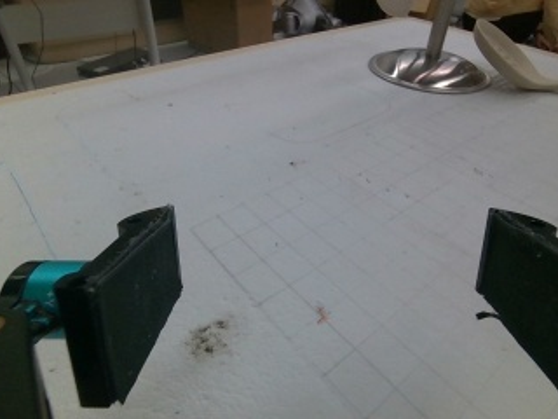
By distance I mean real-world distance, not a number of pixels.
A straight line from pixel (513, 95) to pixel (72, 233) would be 45.3 centimetres long.
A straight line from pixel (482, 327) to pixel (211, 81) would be 35.8 centimetres long.
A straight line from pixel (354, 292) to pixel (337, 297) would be 1.0 centimetres long.
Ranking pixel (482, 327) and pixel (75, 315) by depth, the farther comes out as pixel (482, 327).
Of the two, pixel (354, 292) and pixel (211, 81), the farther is pixel (211, 81).
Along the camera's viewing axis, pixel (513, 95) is 41.5 centimetres out.
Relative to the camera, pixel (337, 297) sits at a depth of 19.7 centimetres.
